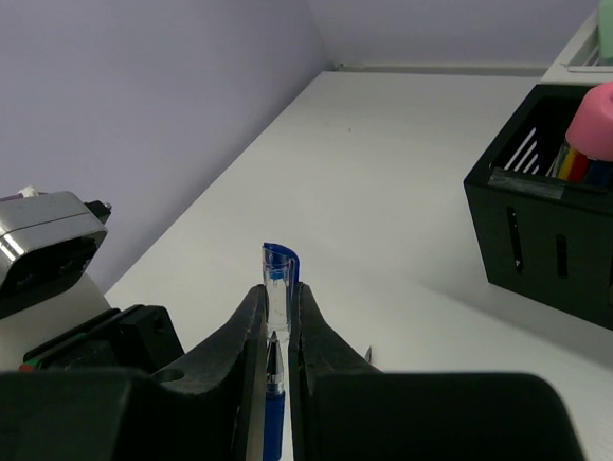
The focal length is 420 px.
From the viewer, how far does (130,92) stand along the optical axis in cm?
60.6

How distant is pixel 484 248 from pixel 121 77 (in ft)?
1.75

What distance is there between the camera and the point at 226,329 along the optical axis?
10.3cm

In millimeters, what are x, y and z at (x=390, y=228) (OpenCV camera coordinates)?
(92, -2, 464)

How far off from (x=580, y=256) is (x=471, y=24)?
17.33 inches

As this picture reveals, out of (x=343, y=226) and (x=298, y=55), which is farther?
(x=298, y=55)

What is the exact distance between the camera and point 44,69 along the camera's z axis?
530mm

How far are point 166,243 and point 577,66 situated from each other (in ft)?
1.82

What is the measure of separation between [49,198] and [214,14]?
0.60m

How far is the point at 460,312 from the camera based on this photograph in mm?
365

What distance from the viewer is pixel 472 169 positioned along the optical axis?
0.29 metres

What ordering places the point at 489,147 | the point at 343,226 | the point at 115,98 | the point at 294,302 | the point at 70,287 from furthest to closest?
the point at 115,98
the point at 343,226
the point at 489,147
the point at 70,287
the point at 294,302

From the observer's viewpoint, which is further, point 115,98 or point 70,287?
point 115,98

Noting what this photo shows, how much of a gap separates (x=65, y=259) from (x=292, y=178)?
468mm

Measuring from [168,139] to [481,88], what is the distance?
1.516ft

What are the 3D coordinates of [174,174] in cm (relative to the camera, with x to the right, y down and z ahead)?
(-21.7, -9.2, 68.4)

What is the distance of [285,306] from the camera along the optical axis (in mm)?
123

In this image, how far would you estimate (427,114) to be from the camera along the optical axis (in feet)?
1.87

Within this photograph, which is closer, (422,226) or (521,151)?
(521,151)

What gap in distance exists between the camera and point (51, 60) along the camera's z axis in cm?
53.2

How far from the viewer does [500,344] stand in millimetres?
333

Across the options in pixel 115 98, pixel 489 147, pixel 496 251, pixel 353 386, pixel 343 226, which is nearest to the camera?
pixel 353 386

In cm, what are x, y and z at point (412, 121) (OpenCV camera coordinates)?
(14.3, -14.7, 57.3)
